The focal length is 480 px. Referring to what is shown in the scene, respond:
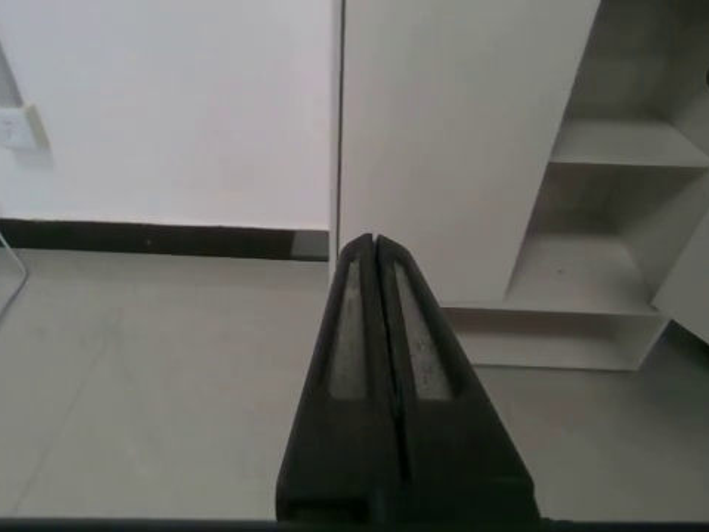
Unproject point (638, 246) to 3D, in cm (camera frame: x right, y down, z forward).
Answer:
(49.1, -3.4, 85.4)

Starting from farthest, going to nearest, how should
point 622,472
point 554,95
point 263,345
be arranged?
1. point 263,345
2. point 622,472
3. point 554,95

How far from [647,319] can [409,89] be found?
578 millimetres

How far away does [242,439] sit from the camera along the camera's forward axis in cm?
73.1

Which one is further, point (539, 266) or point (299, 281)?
point (299, 281)

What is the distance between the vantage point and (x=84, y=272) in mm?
989

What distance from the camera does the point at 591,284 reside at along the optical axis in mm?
820

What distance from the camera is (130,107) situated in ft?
2.850

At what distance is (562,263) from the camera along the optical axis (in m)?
0.855

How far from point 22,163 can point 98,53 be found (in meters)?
0.295

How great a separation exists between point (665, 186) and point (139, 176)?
0.944 m

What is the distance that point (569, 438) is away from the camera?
0.775 meters

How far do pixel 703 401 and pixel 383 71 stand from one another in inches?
31.03

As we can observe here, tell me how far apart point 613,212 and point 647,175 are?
0.375 feet

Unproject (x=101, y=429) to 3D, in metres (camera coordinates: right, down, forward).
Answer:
(-0.398, 0.255, 0.728)

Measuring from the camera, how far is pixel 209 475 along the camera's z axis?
684 mm

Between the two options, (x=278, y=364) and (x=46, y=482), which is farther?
(x=278, y=364)

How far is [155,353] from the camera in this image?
84.6 cm

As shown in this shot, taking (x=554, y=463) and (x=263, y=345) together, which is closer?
(x=554, y=463)

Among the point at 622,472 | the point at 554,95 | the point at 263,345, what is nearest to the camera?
the point at 554,95

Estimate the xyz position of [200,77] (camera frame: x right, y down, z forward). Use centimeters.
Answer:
(-27.5, -33.3, 84.1)

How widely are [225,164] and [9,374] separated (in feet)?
1.746

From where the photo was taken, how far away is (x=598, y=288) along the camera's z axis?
32.09 inches
